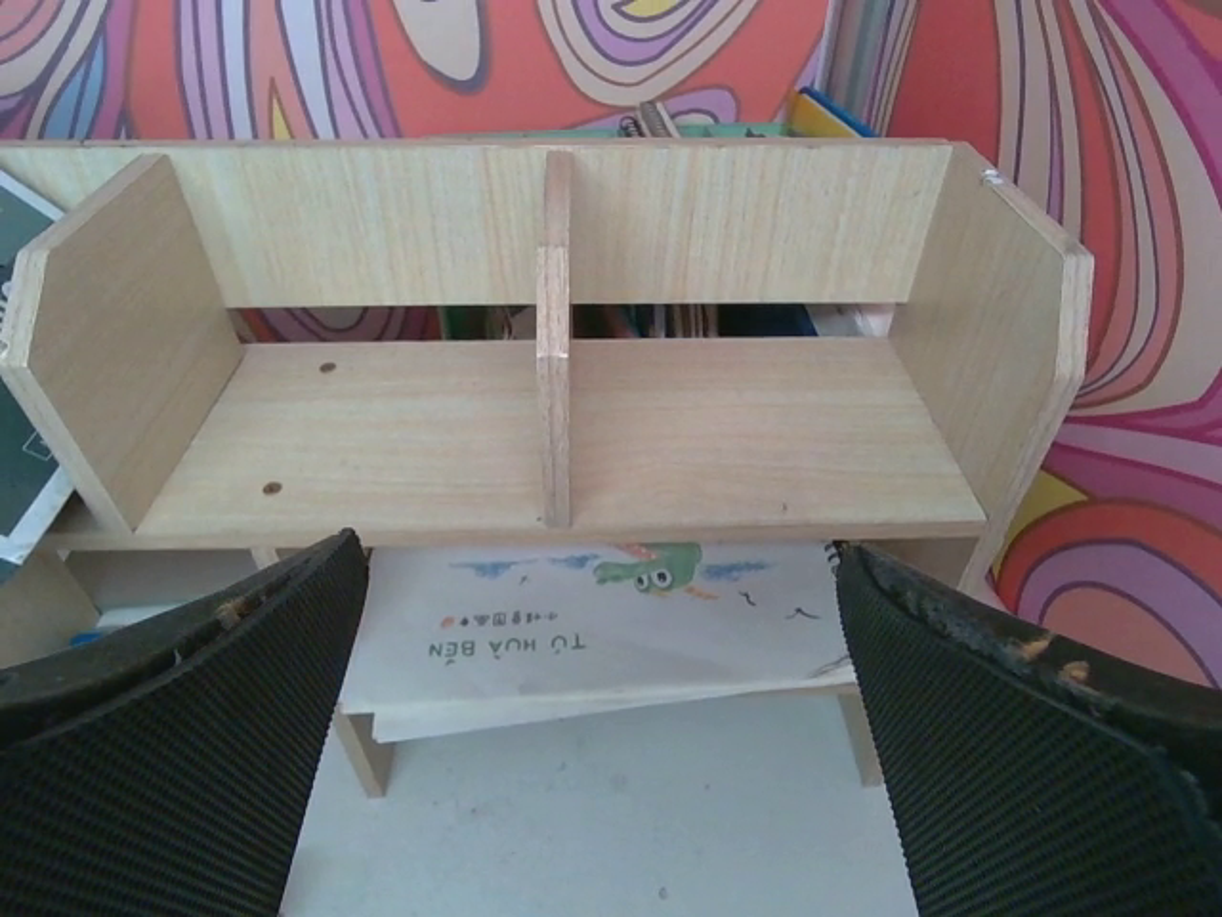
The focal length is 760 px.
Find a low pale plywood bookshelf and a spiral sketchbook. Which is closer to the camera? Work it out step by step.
Low pale plywood bookshelf: pixel (905, 440), depth ≈ 36.4 cm
Spiral sketchbook: pixel (506, 635), depth ≈ 41.5 cm
Compare the depths: 36.4 < 41.5
Closer to the camera: low pale plywood bookshelf
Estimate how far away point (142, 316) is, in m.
0.327
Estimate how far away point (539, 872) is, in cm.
45.3
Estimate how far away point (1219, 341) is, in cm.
34.9
